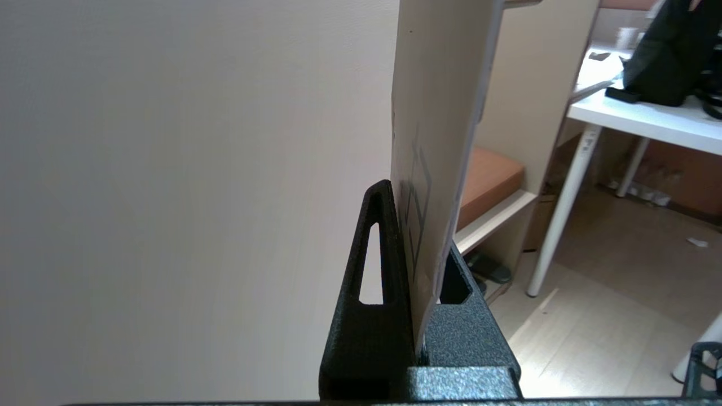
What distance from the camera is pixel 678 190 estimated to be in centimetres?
166.2

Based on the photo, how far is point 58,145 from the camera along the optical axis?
191mm

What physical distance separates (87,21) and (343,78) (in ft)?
0.587

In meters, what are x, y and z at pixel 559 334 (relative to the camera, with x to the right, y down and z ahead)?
(0.649, 0.415, 1.192)

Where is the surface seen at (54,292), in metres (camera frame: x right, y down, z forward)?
(-0.181, 0.050, 0.215)

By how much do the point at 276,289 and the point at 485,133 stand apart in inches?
39.48

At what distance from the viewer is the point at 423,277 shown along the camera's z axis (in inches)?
3.23

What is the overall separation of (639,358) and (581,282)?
0.310 meters

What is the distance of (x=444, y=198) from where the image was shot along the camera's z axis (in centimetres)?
7.1

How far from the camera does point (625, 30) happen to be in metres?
1.366

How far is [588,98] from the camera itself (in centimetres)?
99.7

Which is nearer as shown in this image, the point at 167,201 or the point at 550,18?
the point at 167,201

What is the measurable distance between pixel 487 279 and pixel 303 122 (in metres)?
1.137

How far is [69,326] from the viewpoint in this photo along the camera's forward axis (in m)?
0.229

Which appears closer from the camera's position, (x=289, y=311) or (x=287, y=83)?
(x=287, y=83)

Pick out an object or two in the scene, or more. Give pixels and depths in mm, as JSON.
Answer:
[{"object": "white table", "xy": [648, 119], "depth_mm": 864}, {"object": "sign", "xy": [434, 141], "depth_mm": 77}]

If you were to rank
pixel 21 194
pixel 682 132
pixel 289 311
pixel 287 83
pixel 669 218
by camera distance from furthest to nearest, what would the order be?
pixel 669 218, pixel 682 132, pixel 289 311, pixel 287 83, pixel 21 194

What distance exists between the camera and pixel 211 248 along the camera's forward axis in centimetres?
28.3
